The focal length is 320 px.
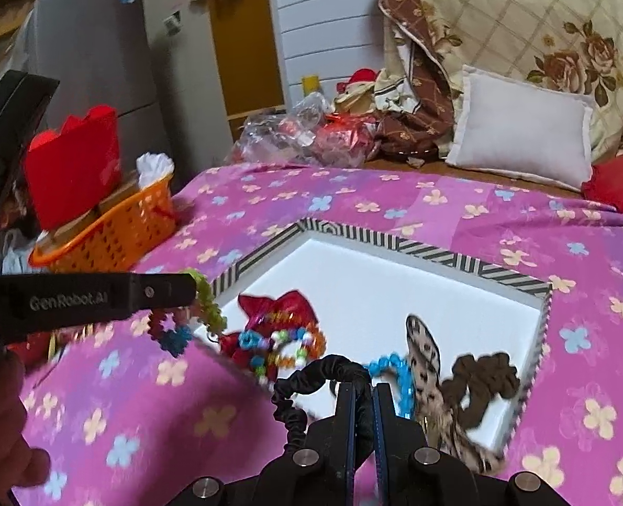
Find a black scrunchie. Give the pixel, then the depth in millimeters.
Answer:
(319, 373), 142 millimeters

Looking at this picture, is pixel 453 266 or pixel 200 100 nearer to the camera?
pixel 453 266

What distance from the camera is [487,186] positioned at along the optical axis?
0.553 m

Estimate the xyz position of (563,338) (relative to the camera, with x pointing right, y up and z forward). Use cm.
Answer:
(24.3, -7.4, 23.6)

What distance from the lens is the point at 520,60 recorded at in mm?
702

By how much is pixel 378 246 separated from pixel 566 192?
1.973 feet

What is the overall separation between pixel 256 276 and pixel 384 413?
0.327 m

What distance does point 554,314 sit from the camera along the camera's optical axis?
0.265 m

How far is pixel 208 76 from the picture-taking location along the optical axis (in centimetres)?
134.4

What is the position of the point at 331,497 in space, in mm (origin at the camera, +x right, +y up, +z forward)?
(3, -56, 59)

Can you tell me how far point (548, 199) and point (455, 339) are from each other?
16.09 inches

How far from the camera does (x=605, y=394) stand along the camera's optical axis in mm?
171

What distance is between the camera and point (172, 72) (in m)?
1.421

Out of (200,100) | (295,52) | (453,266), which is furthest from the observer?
(200,100)

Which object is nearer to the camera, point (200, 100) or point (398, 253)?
point (398, 253)

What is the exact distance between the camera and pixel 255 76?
1.234 metres

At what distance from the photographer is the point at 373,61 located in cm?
99.8

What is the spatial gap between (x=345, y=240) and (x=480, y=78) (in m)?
0.801
